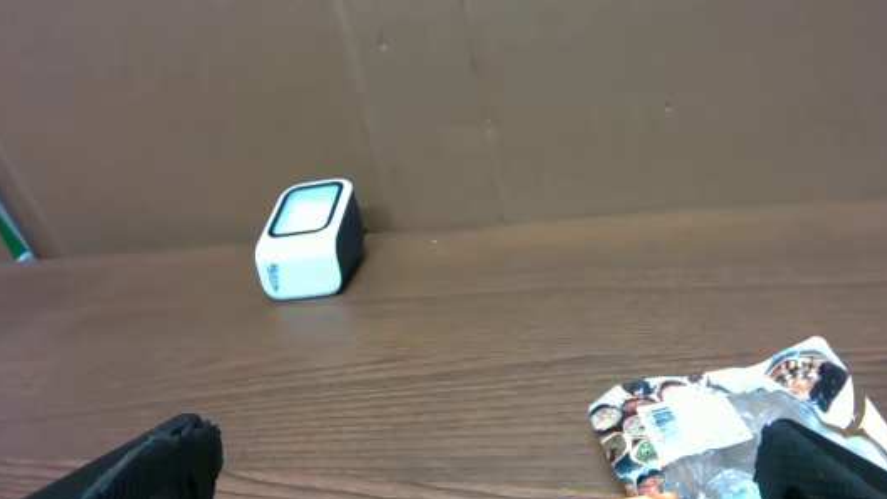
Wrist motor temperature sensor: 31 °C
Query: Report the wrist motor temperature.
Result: 31 °C
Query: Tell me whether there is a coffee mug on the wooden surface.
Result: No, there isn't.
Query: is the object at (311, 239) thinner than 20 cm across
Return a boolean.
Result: true
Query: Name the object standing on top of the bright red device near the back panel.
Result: The device near the back panel is white and black, not red, and nothing is standing on top of it.
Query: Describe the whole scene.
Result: A brown wood-grain surface runs up to a plain brown panel, with a small white and black device sitting near the back. At the lower right is a crumpled package with food pictures and a white label, and a bit of something green and white shows at the left edge. Two dark gripper fingers reach in from the bottom corners.
